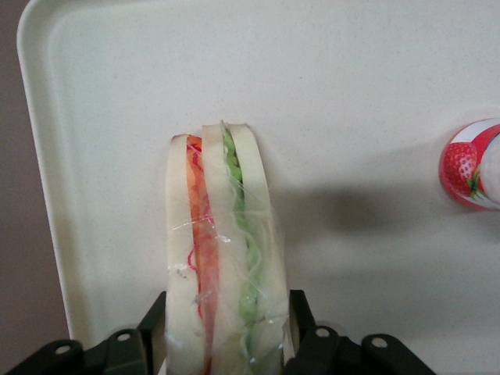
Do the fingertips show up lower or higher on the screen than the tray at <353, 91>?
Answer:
The fingertips are lower in the photo.
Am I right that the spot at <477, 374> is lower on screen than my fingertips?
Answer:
Yes.
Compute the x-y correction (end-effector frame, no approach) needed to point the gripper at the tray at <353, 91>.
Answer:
About 6.8 cm to the right and 10.6 cm up.
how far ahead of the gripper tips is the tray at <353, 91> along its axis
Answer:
1.9 cm in the pointing direction.
